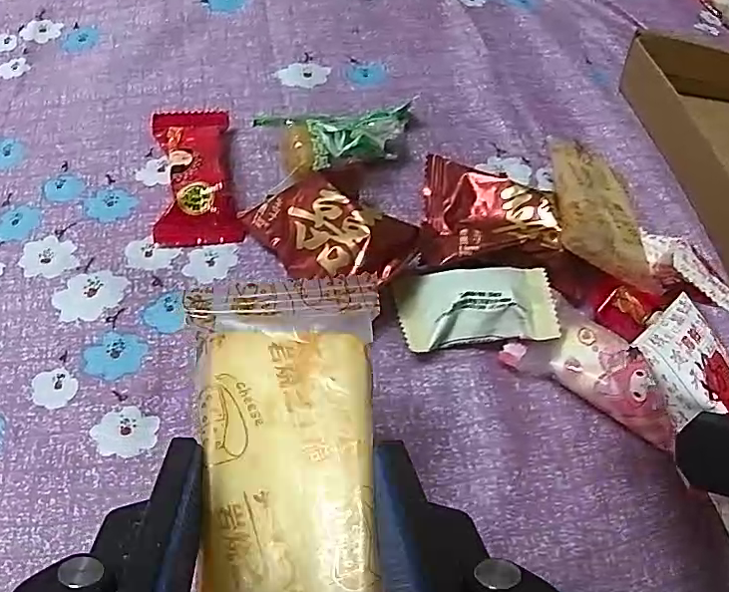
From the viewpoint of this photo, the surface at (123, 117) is 27 cm away.
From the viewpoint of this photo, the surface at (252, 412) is 12 cm away.
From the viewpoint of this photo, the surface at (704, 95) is 34 cm away.
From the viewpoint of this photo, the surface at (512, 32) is 34 cm away.
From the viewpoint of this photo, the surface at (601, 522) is 19 cm away.
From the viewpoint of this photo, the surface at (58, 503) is 16 cm away.
